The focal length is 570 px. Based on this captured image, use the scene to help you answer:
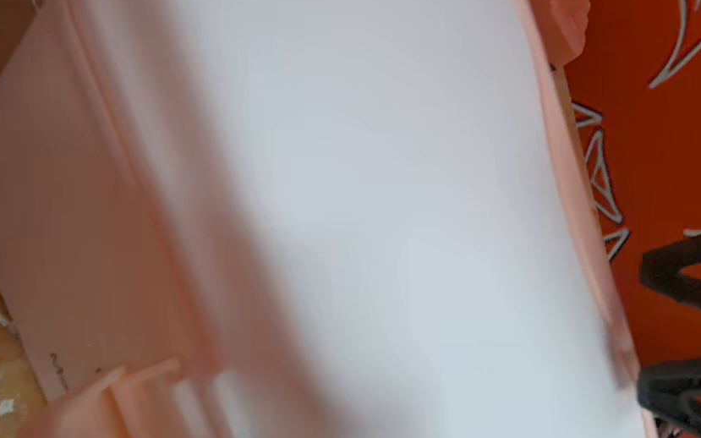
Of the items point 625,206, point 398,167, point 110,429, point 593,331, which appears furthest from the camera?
point 625,206

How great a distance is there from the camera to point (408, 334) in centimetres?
12.2

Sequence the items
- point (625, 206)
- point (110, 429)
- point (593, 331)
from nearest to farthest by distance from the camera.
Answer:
point (110, 429)
point (593, 331)
point (625, 206)

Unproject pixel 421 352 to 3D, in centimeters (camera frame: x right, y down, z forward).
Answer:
(1.6, 2.8, 12.3)

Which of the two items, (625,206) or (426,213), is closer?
(426,213)

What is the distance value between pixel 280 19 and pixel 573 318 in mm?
125

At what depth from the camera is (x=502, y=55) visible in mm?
179

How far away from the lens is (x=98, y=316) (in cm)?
14.9

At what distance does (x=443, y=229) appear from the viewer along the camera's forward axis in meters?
0.139

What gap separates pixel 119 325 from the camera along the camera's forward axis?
141 millimetres

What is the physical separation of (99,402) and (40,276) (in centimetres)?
8.2

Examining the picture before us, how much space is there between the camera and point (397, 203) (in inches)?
5.08

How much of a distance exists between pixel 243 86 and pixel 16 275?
122 mm

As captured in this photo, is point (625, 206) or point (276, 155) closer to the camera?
point (276, 155)

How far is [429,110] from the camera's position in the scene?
145 millimetres

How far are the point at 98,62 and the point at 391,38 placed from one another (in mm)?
65

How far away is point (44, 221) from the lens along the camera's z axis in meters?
0.156

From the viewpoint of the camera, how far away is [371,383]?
111mm

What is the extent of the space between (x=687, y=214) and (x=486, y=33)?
1.868 feet

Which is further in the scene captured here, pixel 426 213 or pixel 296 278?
pixel 426 213

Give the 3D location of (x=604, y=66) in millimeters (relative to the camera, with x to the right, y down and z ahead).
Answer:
(301, -166, 681)

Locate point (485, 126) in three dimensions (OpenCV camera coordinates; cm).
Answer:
(3.9, -2.4, 16.3)

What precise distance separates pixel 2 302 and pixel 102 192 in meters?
0.112
